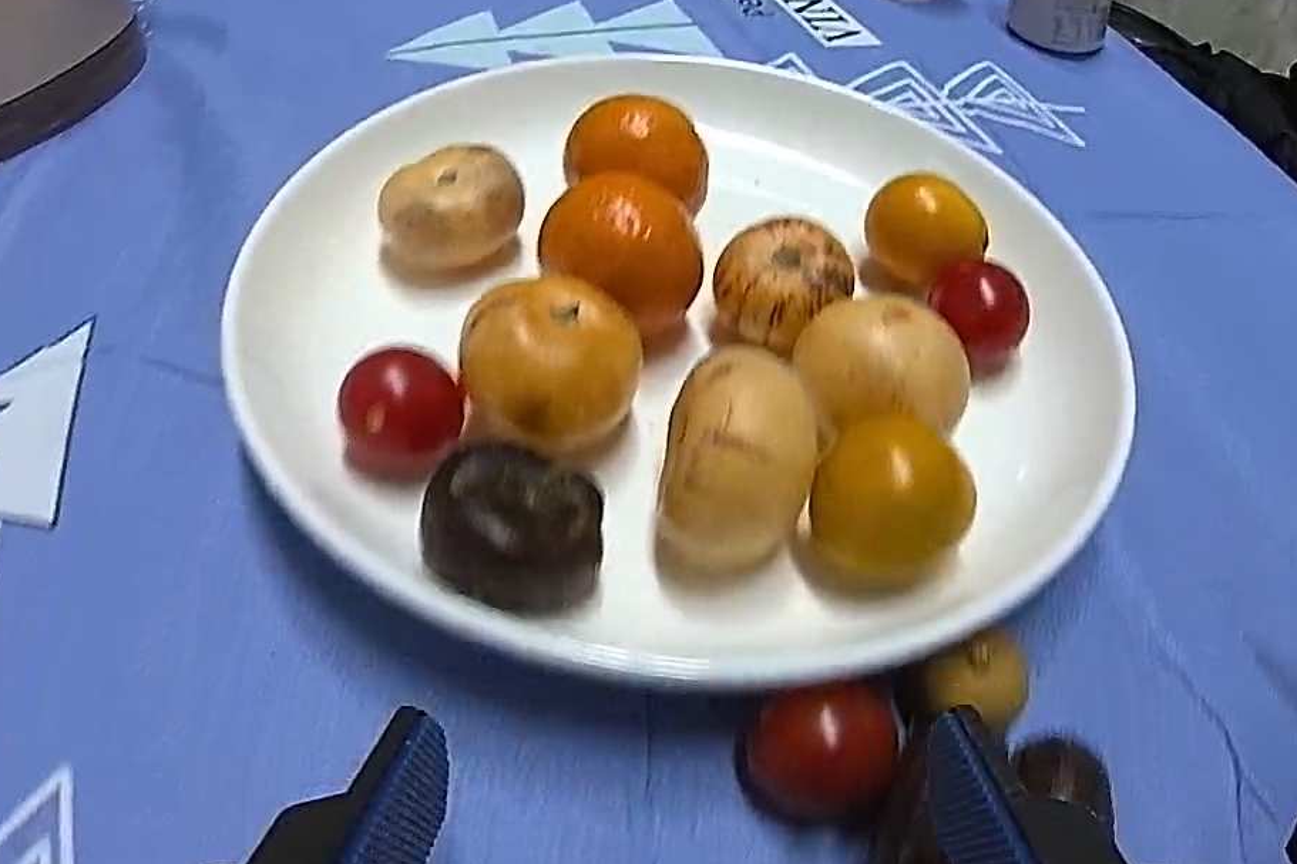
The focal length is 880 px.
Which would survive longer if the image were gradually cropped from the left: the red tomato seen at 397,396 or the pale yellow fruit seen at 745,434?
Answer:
the pale yellow fruit
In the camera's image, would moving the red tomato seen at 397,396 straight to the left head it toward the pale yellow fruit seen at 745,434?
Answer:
no
